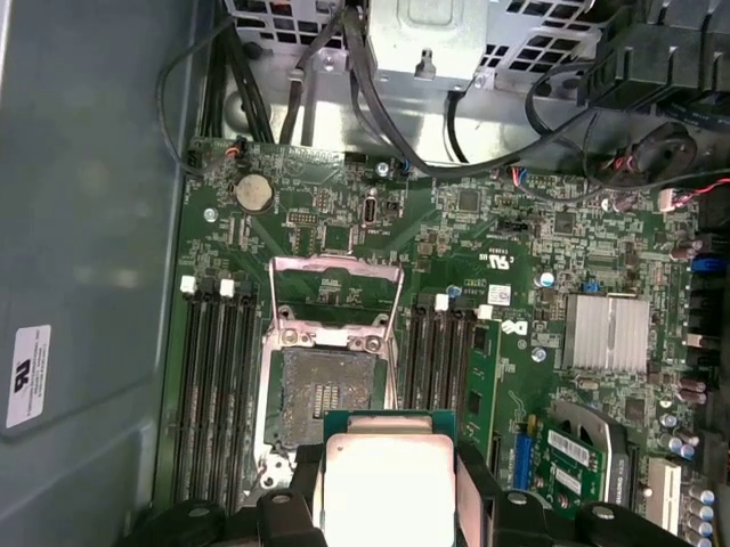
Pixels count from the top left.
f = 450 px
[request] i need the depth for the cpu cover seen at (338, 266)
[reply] approx. 25.7 cm
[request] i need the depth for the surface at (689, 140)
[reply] approx. 25.5 cm
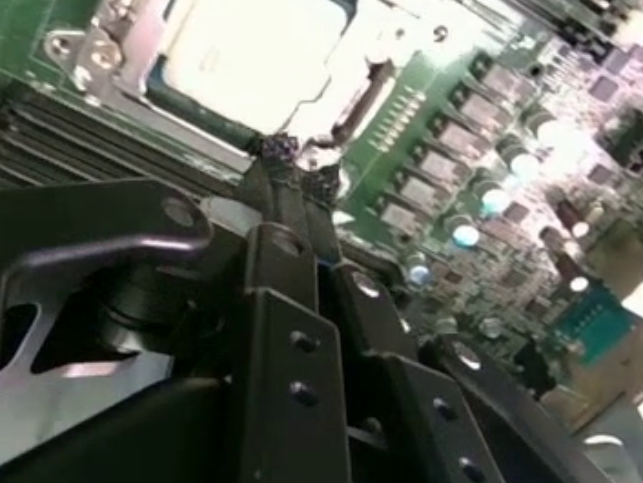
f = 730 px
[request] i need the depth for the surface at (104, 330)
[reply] approx. 10.6 cm
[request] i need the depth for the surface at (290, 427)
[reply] approx. 7.6 cm
